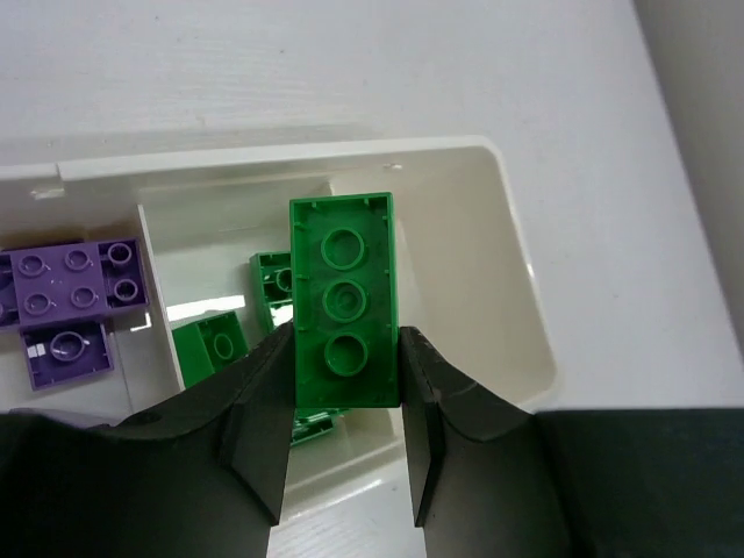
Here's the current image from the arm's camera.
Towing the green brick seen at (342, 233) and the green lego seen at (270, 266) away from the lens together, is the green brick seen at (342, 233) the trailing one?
yes
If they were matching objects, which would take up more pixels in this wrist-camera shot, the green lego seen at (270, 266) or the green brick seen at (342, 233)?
the green brick
